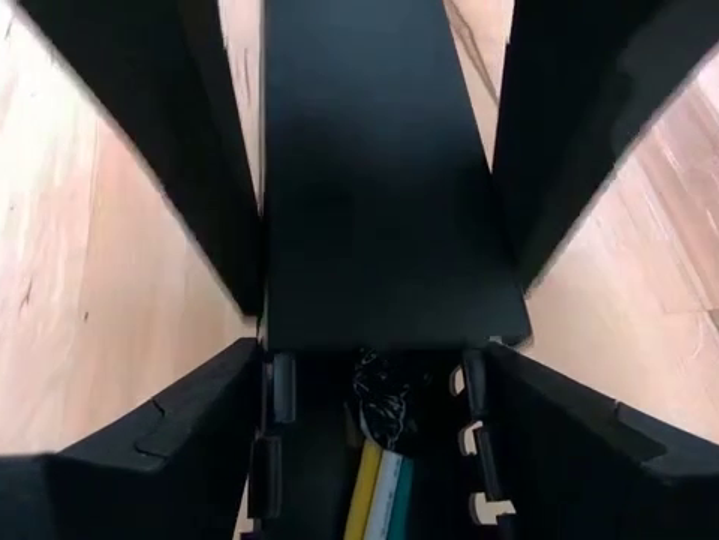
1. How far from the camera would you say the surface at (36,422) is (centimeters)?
The surface at (36,422) sits about 12.4cm away.
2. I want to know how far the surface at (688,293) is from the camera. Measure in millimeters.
The depth is 174mm.
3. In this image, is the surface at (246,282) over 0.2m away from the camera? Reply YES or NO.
NO
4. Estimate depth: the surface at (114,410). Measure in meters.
0.128m.
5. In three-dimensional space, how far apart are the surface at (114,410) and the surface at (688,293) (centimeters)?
Close to 18.9cm.
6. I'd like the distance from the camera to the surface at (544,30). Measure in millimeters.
The depth is 88mm.
